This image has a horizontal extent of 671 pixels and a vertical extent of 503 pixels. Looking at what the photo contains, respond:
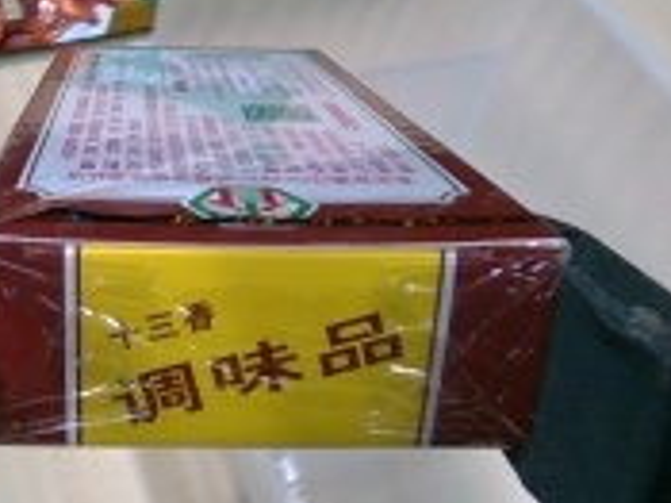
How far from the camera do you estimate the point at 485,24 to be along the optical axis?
31.3cm

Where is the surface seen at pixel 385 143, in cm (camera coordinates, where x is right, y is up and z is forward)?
(0.6, 1.5, 11.9)

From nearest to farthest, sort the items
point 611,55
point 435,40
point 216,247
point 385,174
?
point 216,247, point 385,174, point 611,55, point 435,40

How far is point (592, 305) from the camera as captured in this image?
83 mm

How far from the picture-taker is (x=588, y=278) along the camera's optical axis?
0.085 meters

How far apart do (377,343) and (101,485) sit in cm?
18.4

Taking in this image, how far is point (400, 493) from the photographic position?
0.878 ft

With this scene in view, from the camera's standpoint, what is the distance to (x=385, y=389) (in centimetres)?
8.5

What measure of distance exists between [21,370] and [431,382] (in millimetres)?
40

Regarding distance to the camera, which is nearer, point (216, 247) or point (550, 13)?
point (216, 247)

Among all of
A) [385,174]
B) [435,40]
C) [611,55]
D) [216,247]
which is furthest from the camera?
[435,40]

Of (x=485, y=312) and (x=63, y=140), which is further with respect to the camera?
(x=63, y=140)

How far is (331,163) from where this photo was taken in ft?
0.341

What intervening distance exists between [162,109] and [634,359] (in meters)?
0.086

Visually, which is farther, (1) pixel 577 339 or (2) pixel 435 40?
(2) pixel 435 40

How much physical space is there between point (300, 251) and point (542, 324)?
0.084 feet

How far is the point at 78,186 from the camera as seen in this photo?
8.7 cm

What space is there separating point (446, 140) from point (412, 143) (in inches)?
8.61

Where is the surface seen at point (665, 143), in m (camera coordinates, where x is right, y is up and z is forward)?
(0.095, 0.032, 0.271)

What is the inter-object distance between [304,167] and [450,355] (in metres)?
0.028

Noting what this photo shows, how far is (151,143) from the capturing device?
0.354ft

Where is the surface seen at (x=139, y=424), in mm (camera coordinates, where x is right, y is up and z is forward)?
(-19, -17, 80)

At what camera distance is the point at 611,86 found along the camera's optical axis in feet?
0.926
